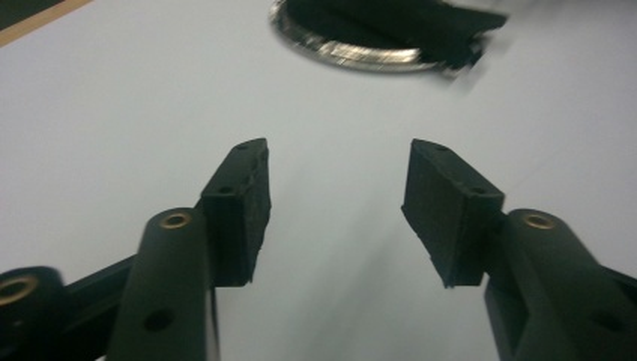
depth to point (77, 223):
7in
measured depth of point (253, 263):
3in
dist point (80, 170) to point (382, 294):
8in
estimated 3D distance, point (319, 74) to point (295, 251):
6in
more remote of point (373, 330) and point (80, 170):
point (80, 170)
